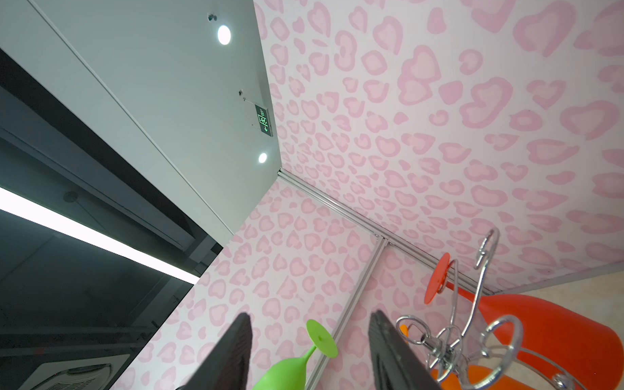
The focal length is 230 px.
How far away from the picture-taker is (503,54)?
1.205 feet

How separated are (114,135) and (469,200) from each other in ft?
6.24

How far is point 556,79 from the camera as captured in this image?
35.1cm

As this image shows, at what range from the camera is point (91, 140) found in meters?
1.74

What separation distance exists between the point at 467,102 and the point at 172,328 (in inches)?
43.04

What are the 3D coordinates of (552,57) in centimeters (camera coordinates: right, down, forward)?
(35.0, -18.8, 33.8)

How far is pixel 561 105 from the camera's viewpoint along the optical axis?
36.8 cm

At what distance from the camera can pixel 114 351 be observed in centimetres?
223.4

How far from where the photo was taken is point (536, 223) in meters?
0.53

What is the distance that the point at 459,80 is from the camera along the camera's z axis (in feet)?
1.41

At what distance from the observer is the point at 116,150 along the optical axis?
1.48m

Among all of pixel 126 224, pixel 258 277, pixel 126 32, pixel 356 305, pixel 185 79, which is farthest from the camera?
pixel 126 224

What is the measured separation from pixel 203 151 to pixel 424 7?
80.21 inches

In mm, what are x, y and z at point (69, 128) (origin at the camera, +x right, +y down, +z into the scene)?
(-1753, -450, 1605)

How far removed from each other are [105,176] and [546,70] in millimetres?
2653

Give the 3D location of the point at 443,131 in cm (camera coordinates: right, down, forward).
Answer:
(29.5, -13.2, 51.5)

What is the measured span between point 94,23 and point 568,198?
6.338 ft

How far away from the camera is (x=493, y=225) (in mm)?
610

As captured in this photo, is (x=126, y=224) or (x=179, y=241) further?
(x=179, y=241)

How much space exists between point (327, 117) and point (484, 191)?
45.2cm

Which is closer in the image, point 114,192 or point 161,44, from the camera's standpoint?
point 161,44

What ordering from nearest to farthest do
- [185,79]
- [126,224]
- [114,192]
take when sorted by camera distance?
[185,79]
[114,192]
[126,224]

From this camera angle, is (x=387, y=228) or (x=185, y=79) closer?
(x=387, y=228)
